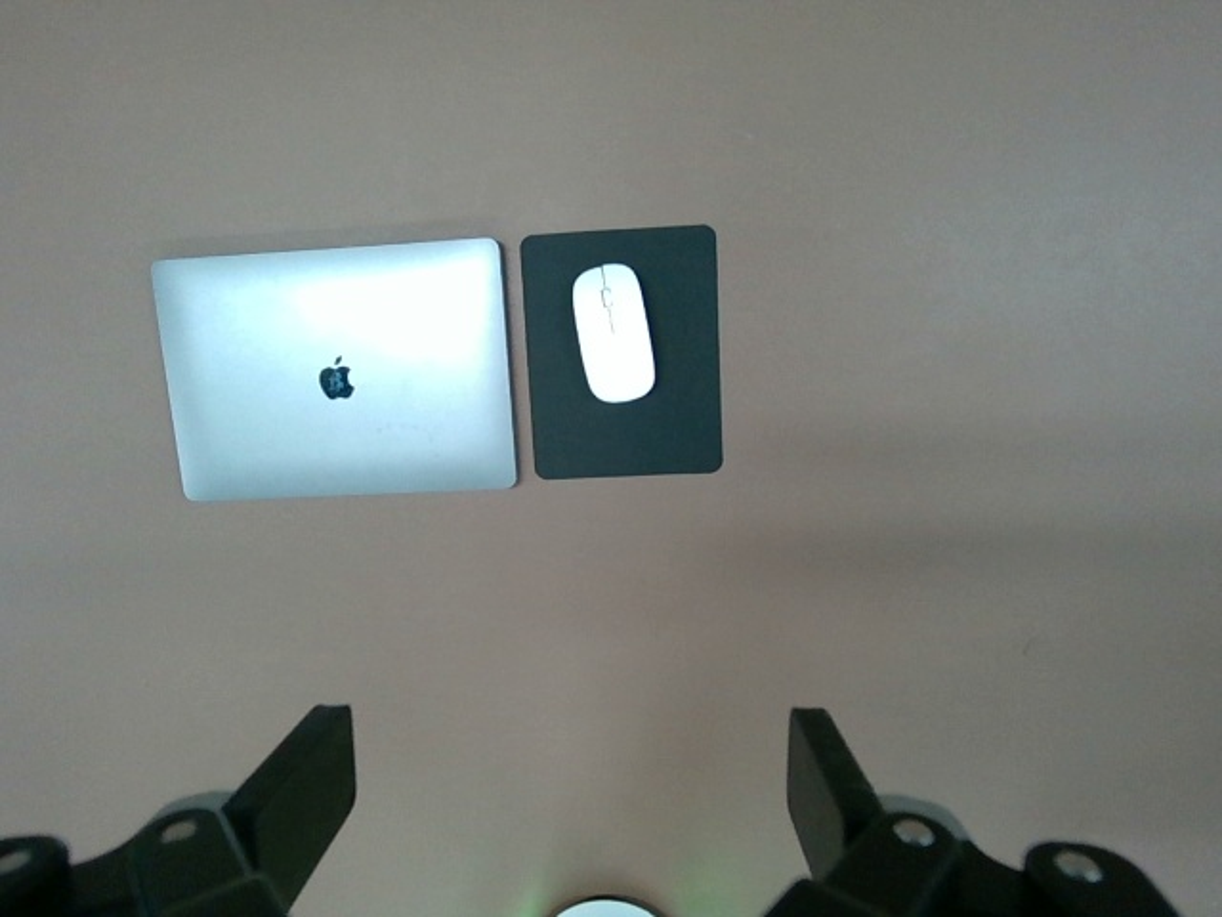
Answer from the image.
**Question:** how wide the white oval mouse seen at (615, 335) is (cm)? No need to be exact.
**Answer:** Maybe 6 cm.

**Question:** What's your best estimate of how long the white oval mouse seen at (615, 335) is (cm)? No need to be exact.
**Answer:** That's around 11 cm.

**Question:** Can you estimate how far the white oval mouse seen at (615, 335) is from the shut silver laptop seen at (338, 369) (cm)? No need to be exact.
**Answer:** roughly 24 cm

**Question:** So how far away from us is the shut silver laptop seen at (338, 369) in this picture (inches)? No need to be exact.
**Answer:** The depth is 25 in.

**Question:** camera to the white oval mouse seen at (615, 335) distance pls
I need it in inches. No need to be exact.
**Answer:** Around 24 in.

